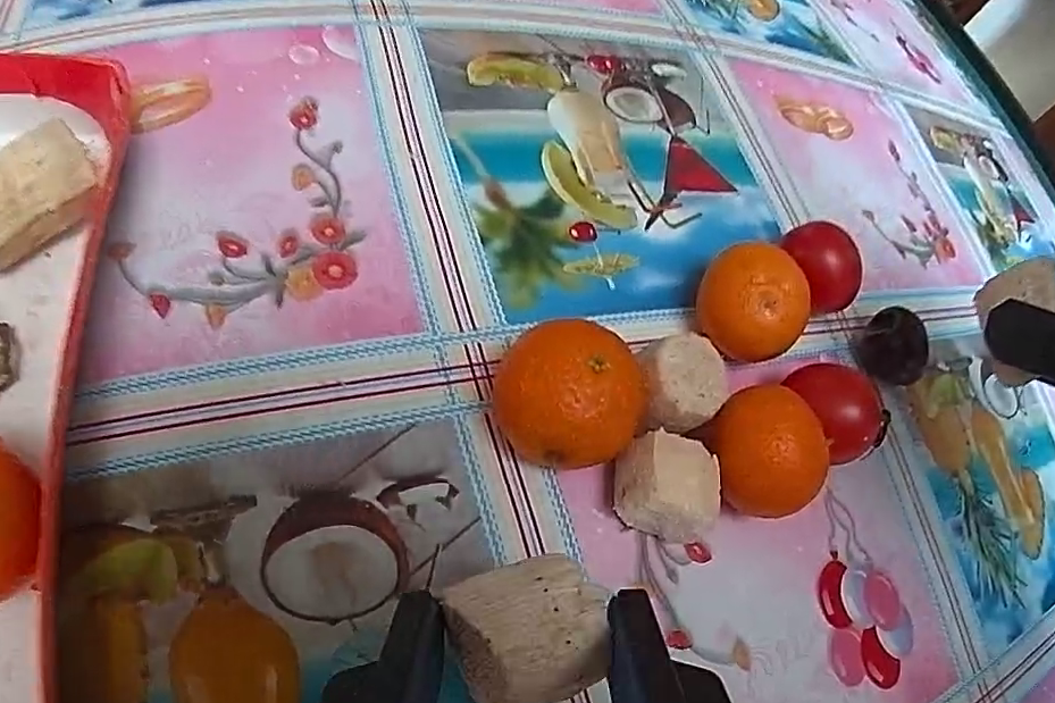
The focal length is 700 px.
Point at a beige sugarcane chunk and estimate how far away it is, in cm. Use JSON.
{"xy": [528, 642], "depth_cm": 11.4}
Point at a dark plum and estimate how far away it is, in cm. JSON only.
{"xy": [888, 343], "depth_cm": 21.9}
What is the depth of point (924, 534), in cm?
21.6
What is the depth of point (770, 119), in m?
0.27
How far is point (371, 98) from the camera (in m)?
0.20
